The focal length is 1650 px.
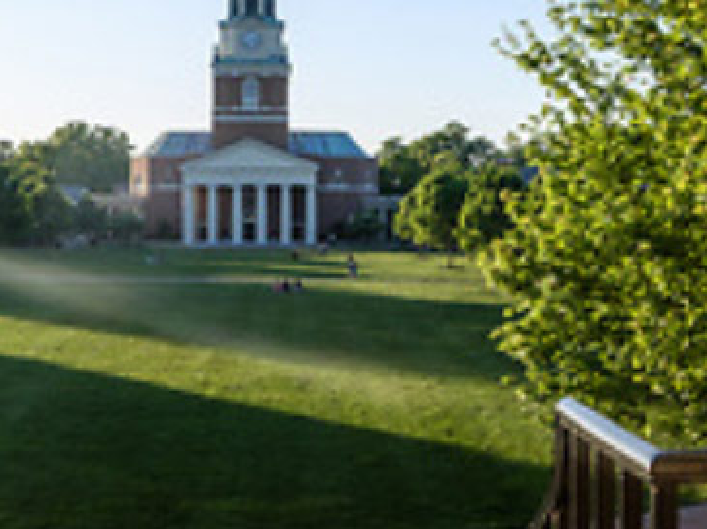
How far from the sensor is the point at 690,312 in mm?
13481

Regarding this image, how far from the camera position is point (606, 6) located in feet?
50.0

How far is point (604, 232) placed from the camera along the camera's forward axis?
14090mm

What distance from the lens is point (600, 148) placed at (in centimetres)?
1459

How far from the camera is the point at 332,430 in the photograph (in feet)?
111

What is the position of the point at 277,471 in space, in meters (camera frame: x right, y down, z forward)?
(-1.36, 3.66, 29.03)

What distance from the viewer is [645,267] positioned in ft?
44.8

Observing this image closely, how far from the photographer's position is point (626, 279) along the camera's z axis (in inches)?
554

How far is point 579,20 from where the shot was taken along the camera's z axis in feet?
50.7

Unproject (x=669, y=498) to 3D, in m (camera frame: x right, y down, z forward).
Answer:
(0.48, 0.36, 2.61)

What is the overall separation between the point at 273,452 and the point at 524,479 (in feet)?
16.6

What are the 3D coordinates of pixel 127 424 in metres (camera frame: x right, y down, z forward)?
(-4.80, 3.40, 34.65)

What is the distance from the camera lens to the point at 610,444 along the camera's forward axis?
2.79 meters

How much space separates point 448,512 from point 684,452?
76.0 feet
